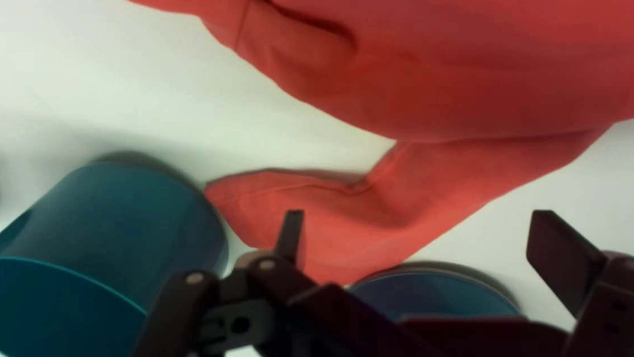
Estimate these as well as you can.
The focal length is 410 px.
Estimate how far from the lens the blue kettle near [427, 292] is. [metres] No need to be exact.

0.24 metres.

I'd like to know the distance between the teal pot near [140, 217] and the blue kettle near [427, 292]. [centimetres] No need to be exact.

About 16 centimetres apart.

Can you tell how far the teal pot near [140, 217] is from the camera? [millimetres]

Its depth is about 205 millimetres.

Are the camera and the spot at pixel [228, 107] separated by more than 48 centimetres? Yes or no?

no

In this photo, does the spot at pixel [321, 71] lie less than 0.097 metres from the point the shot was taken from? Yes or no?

no

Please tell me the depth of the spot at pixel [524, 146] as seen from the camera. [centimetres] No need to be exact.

18 centimetres, roughly.

